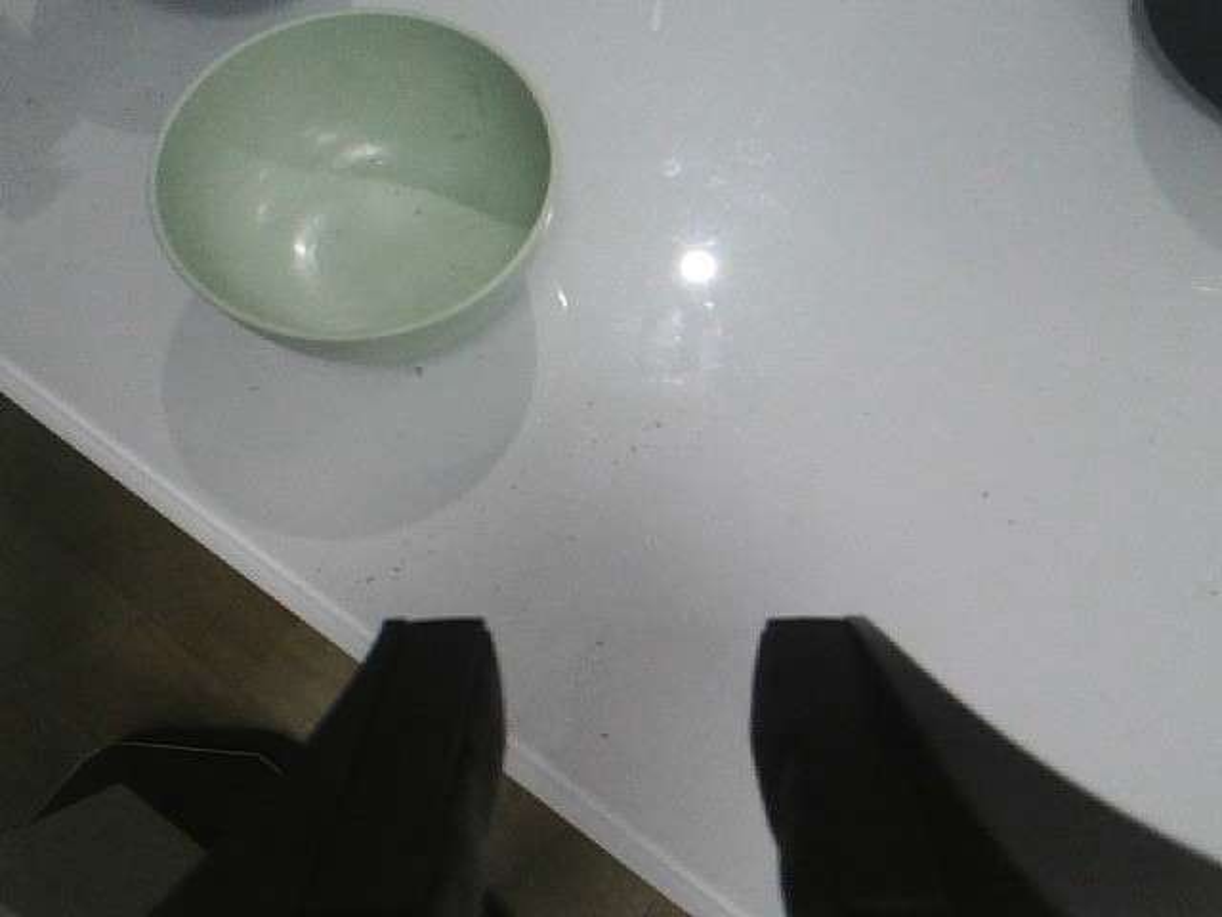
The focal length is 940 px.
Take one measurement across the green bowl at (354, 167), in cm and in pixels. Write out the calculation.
Actual size: about 12.9 cm
Edges: (151, 176), (552, 176)
Apparent size = 552 - 151 = 401 px
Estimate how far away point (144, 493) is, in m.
0.33
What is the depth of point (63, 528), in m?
1.06
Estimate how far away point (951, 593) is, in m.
0.32
